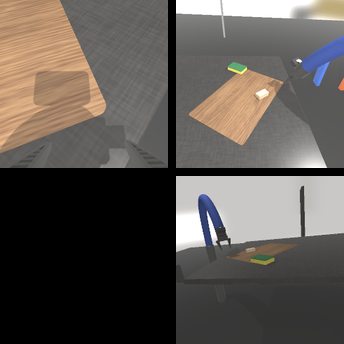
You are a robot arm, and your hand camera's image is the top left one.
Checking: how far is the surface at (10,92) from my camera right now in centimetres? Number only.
19.4
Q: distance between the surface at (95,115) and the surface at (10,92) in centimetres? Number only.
11.4
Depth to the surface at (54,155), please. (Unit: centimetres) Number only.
15.7
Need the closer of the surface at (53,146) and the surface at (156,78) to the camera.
surface at (53,146)
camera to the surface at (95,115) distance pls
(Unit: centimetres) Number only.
17.2
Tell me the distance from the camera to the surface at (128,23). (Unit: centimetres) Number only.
24.2
